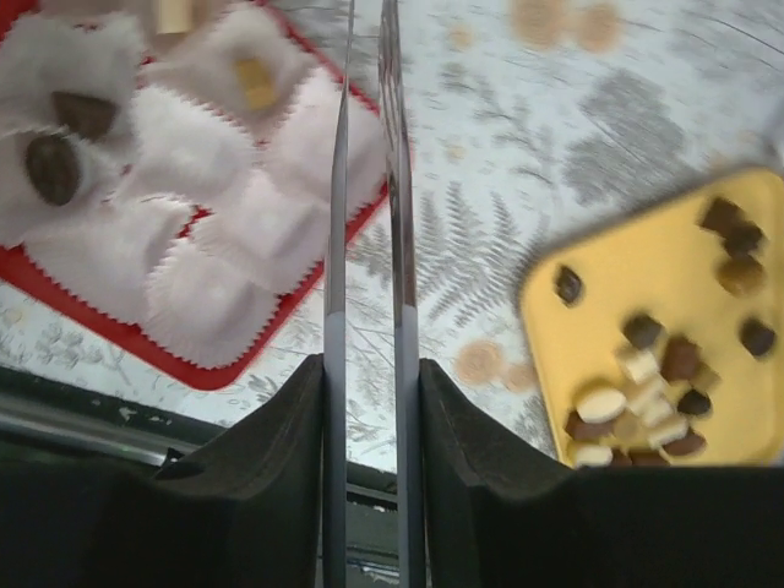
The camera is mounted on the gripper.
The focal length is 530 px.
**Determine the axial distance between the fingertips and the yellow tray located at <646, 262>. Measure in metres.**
0.196 m

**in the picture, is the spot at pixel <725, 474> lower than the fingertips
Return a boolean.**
true

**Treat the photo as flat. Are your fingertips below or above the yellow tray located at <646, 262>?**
below

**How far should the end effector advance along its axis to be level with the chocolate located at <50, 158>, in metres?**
0.147 m

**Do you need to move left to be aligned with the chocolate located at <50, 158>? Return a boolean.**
true

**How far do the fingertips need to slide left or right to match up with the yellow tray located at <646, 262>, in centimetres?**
right by 20.1 cm

